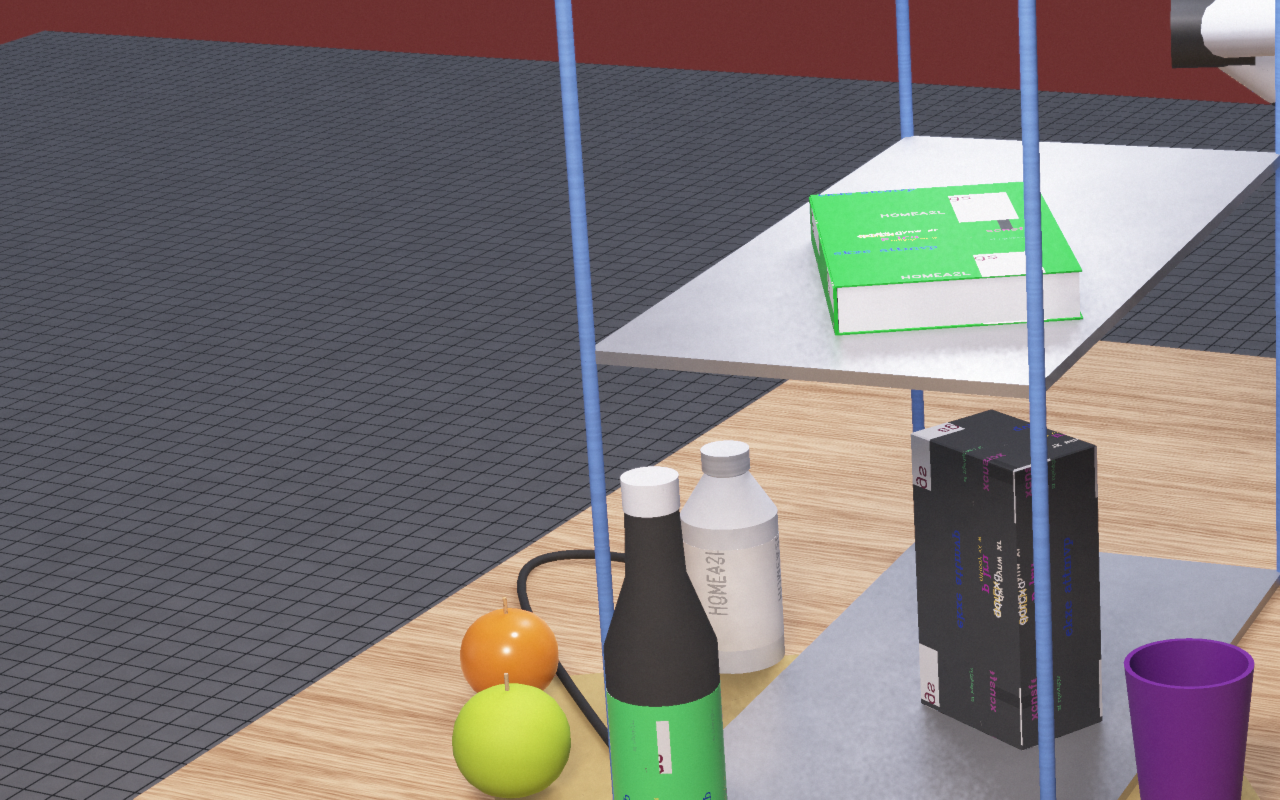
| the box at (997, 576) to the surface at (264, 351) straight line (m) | 3.5 |
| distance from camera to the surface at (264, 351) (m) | 5.2 |
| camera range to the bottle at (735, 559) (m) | 2.0 |
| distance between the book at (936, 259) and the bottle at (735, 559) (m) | 0.3 |
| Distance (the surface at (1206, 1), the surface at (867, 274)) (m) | 0.7 |
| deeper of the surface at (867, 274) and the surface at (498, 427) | surface at (498, 427) |
